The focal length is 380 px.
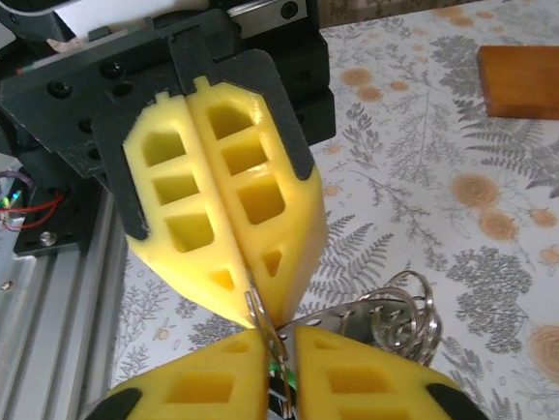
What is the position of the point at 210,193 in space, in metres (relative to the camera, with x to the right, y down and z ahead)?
(-0.017, -0.004, 0.093)

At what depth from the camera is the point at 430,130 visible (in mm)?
399

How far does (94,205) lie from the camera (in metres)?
0.37

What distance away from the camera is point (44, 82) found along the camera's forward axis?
4.10 inches

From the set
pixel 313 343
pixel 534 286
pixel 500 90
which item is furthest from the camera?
pixel 500 90

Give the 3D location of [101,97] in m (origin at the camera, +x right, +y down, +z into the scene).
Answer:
(-0.054, -0.034, 0.112)

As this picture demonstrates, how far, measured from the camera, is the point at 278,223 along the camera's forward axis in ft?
0.30

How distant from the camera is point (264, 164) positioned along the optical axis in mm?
96

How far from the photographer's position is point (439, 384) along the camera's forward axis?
64mm

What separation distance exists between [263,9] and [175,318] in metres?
0.24

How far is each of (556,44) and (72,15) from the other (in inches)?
22.66

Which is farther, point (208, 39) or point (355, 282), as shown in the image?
point (355, 282)

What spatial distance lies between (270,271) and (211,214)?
2.0cm

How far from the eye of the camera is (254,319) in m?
0.09

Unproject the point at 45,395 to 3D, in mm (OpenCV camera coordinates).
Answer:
(-166, 132, 268)

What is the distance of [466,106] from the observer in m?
0.42

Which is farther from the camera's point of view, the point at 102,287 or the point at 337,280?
the point at 102,287

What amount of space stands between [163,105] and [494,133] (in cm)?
38.5

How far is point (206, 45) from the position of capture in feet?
0.35

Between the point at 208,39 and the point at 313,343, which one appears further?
the point at 208,39

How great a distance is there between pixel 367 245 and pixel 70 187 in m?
0.30

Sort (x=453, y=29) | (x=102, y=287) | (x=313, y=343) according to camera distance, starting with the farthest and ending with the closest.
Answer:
(x=453, y=29) > (x=102, y=287) > (x=313, y=343)
